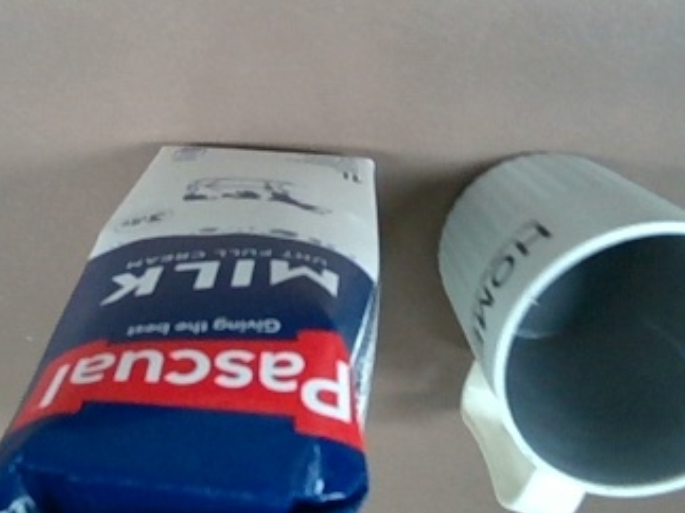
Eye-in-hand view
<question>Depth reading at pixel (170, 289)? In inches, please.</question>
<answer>Roughly 6.3 inches</answer>
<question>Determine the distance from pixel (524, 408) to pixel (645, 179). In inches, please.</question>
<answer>Roughly 4.2 inches</answer>
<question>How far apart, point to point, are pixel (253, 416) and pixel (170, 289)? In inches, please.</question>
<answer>Roughly 1.8 inches</answer>
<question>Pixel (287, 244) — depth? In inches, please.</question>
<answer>Roughly 7.3 inches</answer>
